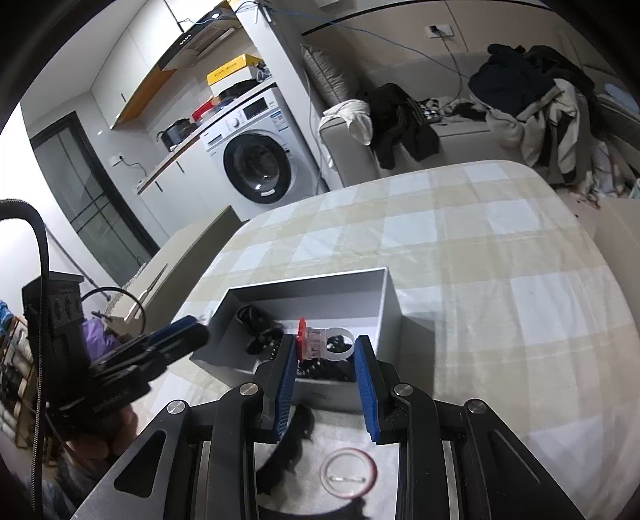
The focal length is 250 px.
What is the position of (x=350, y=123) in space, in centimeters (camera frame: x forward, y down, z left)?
(86.5, -63.0, -9.3)

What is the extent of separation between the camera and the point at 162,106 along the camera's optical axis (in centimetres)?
155.9

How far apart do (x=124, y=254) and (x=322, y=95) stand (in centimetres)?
215.5

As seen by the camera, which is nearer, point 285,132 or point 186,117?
point 285,132

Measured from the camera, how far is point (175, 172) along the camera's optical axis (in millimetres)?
1555

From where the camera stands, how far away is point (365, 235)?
0.350m

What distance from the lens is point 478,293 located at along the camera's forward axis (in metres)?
0.205

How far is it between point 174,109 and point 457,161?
7.898ft

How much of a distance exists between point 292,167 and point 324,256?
1.098 metres

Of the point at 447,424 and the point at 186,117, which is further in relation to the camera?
the point at 186,117

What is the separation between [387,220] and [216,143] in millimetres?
1387

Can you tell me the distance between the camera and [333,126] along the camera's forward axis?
0.916 metres

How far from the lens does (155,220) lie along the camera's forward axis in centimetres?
201.4

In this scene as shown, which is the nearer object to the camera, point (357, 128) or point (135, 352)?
point (135, 352)

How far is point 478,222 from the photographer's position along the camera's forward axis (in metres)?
0.271

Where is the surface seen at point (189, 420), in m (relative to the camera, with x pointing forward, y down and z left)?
(0.060, 0.046, 0.044)

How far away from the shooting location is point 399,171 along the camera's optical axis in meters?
0.952
